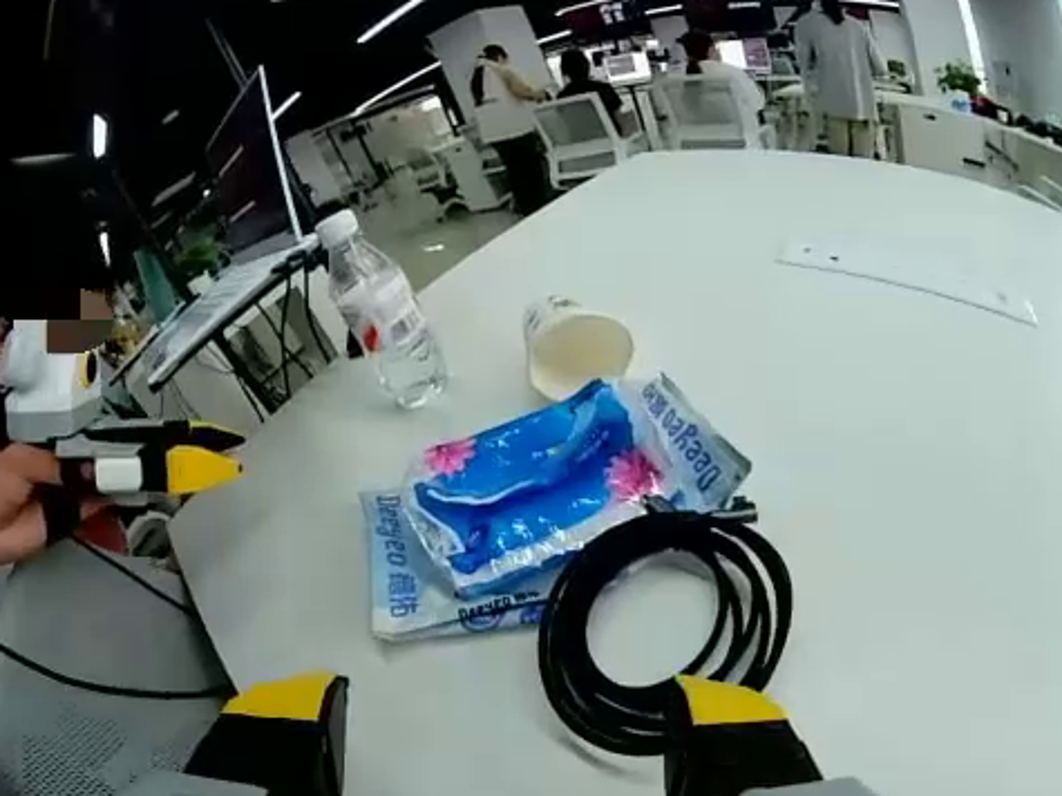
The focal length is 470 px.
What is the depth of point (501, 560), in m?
0.23
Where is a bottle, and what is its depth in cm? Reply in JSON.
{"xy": [372, 296], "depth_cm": 33.2}
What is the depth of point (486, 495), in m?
0.25
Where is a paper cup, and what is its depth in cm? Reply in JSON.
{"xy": [575, 343], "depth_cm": 31.5}
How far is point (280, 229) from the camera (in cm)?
48.9
